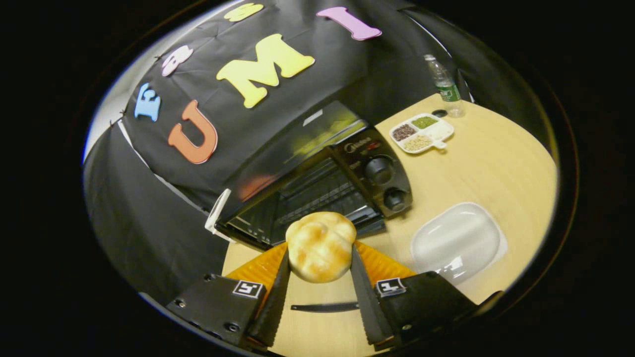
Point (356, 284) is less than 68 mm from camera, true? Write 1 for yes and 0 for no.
0
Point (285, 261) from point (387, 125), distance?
552 mm
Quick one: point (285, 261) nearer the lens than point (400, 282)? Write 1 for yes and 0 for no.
0
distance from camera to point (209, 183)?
685 mm
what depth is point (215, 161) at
640 mm
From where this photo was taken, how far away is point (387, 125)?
495 mm
